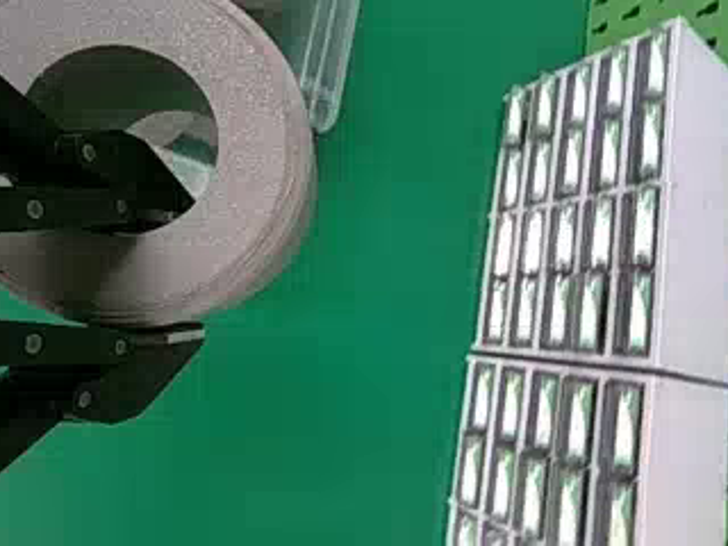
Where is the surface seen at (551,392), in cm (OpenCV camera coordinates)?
(18.0, 11.5, 45.6)

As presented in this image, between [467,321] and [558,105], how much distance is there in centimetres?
26.8

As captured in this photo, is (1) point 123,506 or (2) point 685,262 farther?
(2) point 685,262

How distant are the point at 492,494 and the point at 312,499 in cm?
18.1

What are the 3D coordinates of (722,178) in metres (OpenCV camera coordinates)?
(0.364, -0.096, 0.468)

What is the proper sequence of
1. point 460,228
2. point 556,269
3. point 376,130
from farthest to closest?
point 460,228
point 376,130
point 556,269

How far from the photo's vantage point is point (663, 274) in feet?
1.312

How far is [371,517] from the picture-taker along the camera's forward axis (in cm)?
49.5

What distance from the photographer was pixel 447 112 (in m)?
0.578

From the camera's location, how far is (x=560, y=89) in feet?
1.780

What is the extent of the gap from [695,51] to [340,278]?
414 mm

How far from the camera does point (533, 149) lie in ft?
1.818

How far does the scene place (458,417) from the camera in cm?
55.8

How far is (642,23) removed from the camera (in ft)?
2.114

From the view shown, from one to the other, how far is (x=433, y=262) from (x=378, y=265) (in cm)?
7.3

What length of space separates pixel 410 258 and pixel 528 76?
0.328 meters

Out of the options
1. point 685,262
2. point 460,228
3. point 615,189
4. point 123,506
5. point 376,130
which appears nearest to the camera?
point 123,506

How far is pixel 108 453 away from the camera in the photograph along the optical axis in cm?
38.4

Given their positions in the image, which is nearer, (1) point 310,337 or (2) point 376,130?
(1) point 310,337

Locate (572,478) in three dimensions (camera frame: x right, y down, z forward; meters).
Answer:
(0.181, 0.180, 0.411)

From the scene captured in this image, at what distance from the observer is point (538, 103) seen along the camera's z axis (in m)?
0.560

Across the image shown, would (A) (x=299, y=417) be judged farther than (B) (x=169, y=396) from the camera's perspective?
Yes

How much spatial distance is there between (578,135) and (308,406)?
0.391 meters
